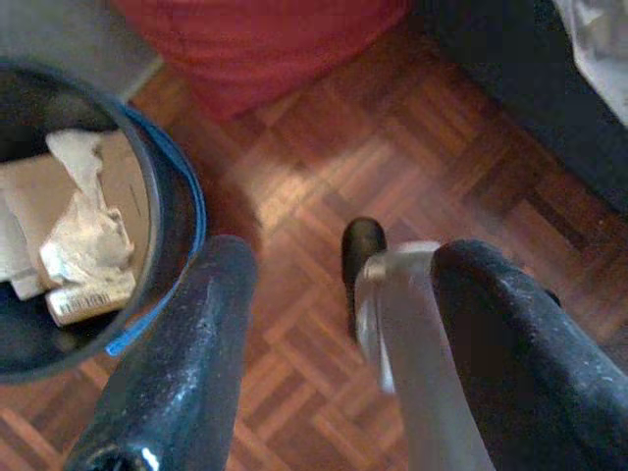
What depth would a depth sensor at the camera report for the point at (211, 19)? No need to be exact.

around 42 cm

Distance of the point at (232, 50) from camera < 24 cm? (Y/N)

N

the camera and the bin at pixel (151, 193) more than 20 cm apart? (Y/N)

Y

